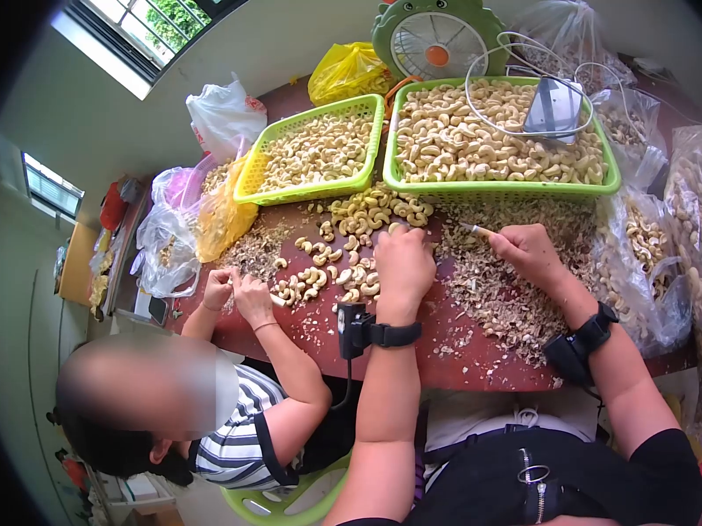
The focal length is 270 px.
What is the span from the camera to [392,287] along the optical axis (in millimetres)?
309

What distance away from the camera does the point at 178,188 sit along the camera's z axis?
76.9 centimetres

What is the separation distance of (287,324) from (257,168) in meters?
0.377

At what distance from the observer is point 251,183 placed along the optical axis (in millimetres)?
580

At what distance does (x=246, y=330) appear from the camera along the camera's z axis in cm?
49.6

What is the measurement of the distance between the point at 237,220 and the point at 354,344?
1.413ft

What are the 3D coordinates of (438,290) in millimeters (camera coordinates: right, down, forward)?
(125, 40, 372)

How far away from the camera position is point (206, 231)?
629mm

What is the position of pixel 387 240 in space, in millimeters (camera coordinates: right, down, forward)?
(46, -29, 345)

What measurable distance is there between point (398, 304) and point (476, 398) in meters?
0.272

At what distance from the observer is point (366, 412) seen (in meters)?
0.297

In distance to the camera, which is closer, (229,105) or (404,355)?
(404,355)

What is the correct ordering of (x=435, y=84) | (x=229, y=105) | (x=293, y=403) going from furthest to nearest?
(x=229, y=105), (x=435, y=84), (x=293, y=403)

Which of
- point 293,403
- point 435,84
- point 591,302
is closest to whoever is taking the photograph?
point 591,302

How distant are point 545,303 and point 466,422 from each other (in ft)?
0.780

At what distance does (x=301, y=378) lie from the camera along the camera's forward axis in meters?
0.374

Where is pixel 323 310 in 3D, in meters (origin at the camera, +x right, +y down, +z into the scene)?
(-0.046, 0.078, 0.445)

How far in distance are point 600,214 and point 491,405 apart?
0.365 metres

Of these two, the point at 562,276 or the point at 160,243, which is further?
the point at 160,243

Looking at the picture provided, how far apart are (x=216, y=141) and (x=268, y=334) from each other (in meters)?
0.682

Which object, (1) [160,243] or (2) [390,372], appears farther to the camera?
(1) [160,243]

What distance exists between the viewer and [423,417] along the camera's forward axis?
1.477ft

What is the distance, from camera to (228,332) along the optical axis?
1.720ft
